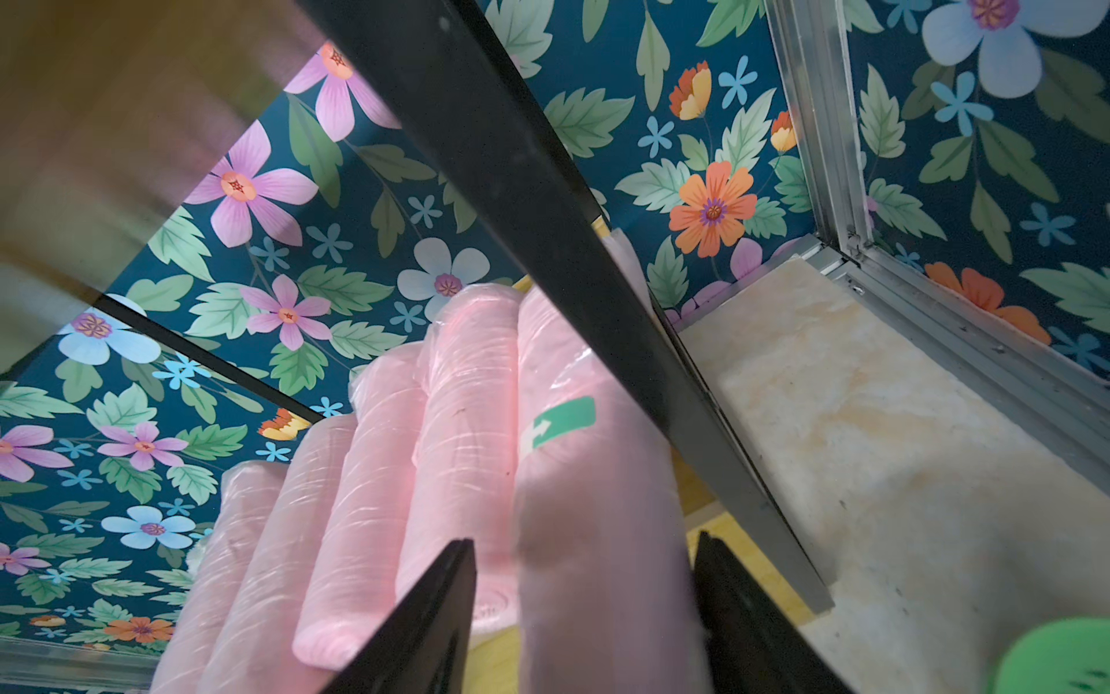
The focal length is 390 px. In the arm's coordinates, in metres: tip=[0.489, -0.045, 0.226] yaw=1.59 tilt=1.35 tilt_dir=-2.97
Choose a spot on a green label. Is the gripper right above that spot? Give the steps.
Green label: at (561, 420)
Going straight down, the gripper lands at: (593, 562)
Gap right in the image: about 0.004 m
Gap up in the image: about 0.027 m
Image right, in the arm's axes = (cos(yaw), sin(yaw)) = (cos(1.59), sin(1.59)) = (-0.019, 1.000)
Image up, in the arm's axes = (-sin(yaw), cos(yaw)) = (-1.000, -0.019)
Move = gap right * image right + gap up * image up = 0.004 * (-0.019, 1.000) + 0.027 * (-1.000, -0.019) = (-0.027, 0.003) m
New position = tip + move = (0.489, -0.045) + (-0.027, 0.003) = (0.462, -0.042) m
Length of the move = sqrt((-0.027)^2 + 0.003^2) = 0.027 m
Lined up (within 0.02 m)? 0.027 >= 0.02, so no
